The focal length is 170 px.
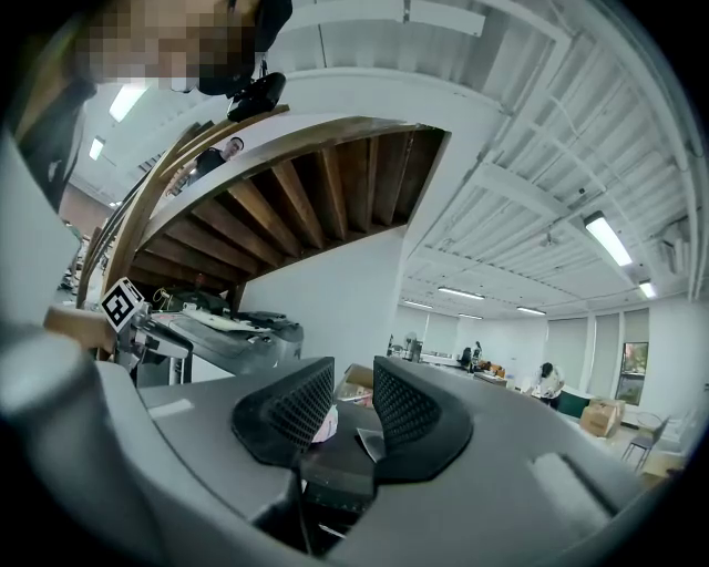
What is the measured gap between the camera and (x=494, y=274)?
2500mm

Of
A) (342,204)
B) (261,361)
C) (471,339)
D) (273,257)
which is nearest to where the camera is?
(261,361)

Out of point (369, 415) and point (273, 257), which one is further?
point (273, 257)

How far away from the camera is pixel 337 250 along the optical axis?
1877mm

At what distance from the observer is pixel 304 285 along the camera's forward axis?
1811mm

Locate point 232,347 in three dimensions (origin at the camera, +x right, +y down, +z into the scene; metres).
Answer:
(-0.513, 0.284, 0.568)

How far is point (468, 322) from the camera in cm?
459.0

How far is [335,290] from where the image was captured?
181.4 centimetres

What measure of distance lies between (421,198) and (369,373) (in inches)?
60.48

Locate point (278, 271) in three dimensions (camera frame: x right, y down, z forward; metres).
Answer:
(-0.901, -0.076, 1.832)

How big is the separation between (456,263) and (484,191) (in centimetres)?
151.0

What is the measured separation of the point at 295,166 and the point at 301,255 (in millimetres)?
1069

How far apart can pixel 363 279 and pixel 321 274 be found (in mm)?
473

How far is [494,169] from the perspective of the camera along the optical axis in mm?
904

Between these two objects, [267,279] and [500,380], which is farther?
[500,380]

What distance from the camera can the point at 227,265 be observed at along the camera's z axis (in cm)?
156.5

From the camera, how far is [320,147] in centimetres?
69.9

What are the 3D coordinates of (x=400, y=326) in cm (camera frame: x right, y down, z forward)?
(136.3, 148.0, 498.3)

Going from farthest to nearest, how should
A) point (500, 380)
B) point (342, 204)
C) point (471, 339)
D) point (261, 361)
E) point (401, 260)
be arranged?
point (471, 339)
point (500, 380)
point (401, 260)
point (342, 204)
point (261, 361)

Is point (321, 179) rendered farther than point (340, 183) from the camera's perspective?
No

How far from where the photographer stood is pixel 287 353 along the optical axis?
1.237m

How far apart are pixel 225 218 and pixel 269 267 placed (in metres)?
0.897

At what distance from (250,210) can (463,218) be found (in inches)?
80.81
